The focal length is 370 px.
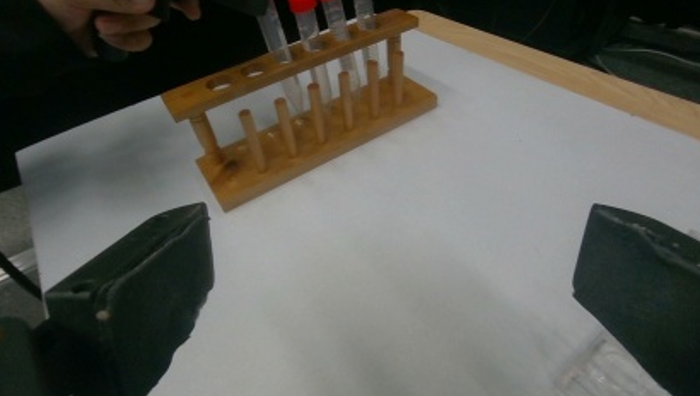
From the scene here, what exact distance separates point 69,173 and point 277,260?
25.5 cm

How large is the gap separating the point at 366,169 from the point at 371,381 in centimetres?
18.0

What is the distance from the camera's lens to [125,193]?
34.3 cm

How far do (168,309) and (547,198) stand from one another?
29.5 centimetres

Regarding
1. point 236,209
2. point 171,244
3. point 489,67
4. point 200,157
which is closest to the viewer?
point 171,244

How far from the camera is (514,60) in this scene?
48.2cm

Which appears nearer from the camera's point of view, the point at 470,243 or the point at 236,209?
the point at 470,243

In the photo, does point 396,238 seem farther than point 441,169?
No

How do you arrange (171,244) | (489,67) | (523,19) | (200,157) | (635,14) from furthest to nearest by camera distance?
(635,14), (523,19), (489,67), (200,157), (171,244)

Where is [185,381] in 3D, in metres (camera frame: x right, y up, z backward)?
(-0.098, -0.109, -0.221)

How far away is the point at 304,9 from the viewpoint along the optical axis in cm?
29.1

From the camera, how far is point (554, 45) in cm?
141.7

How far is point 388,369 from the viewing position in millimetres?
216

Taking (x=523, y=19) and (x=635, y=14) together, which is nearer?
(x=523, y=19)

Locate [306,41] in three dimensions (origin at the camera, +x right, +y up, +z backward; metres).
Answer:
(-0.037, 0.133, -0.315)

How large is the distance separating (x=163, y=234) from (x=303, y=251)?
0.695 feet

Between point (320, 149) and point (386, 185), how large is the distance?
0.070 metres

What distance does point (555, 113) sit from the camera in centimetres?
36.6

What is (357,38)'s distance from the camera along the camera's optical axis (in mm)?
330

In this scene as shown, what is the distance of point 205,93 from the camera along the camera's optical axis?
0.943 ft

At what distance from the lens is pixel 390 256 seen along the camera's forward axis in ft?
0.888

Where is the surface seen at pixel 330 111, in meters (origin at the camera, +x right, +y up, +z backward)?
(-0.020, 0.087, -0.374)

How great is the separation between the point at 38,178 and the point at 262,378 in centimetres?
32.3
